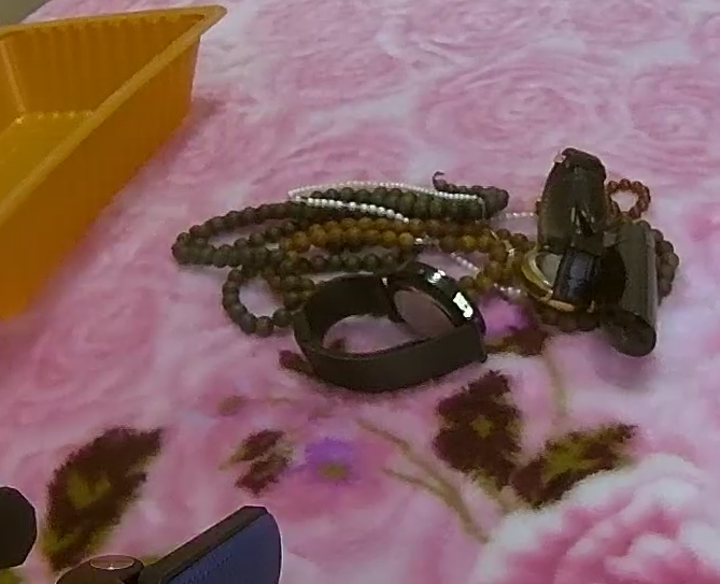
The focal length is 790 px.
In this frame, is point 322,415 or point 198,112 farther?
point 198,112

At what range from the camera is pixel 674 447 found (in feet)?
0.779

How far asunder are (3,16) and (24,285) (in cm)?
173.0

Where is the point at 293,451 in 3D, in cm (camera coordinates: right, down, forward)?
(-2.4, 5.3, 26.9)

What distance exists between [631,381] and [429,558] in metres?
0.095

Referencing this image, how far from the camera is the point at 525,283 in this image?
0.990 feet

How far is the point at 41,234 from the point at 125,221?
5.9 centimetres

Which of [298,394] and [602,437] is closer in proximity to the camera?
[602,437]

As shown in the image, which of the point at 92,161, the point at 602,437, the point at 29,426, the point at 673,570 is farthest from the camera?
the point at 92,161

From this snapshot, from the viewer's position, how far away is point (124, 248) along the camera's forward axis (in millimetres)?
391

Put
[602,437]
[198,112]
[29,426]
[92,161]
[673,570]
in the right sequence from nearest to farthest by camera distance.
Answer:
[673,570], [602,437], [29,426], [92,161], [198,112]

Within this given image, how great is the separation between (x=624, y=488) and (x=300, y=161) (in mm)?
260

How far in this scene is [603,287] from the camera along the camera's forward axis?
0.285 meters

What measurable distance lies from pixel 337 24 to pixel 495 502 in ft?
1.447

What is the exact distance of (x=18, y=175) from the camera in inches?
18.86

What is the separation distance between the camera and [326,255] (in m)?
0.347

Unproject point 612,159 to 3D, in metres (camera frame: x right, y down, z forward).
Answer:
(0.122, -0.066, 0.378)

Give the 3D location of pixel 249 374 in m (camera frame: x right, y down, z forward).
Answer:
(-0.043, 0.031, 0.305)

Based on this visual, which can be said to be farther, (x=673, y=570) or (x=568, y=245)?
(x=568, y=245)

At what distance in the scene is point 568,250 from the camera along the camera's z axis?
28.3 cm

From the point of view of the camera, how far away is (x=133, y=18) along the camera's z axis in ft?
1.599

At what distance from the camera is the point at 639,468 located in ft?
0.768

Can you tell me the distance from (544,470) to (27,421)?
20.5 cm
